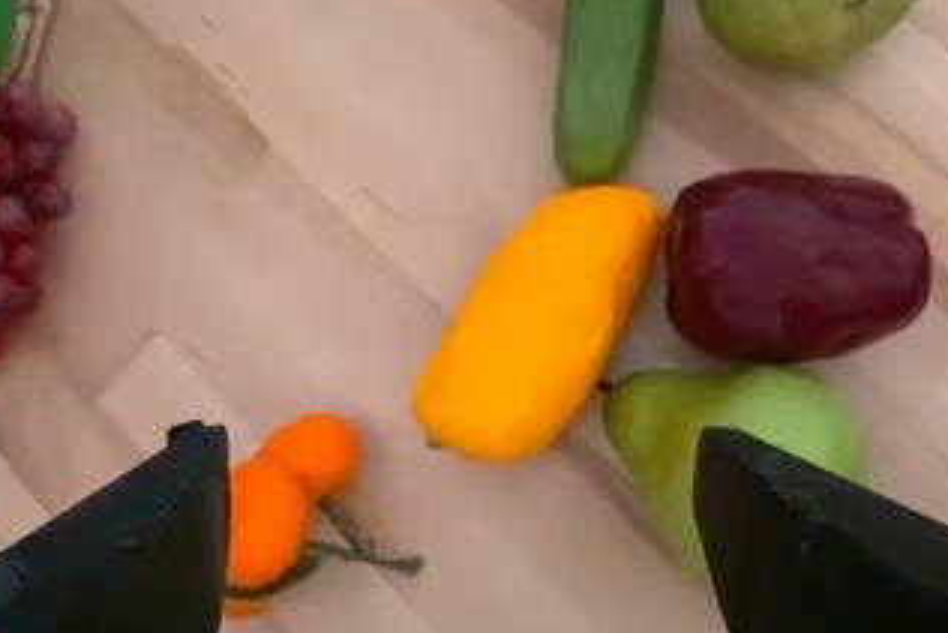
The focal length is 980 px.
If this photo were rotated 180 degrees, would the dark red apple end up left of centre? Answer: yes
If the dark red apple is struck on the side facing away from the yellow squash, which way does it get knocked from the camera's view, left or right? Answer: left
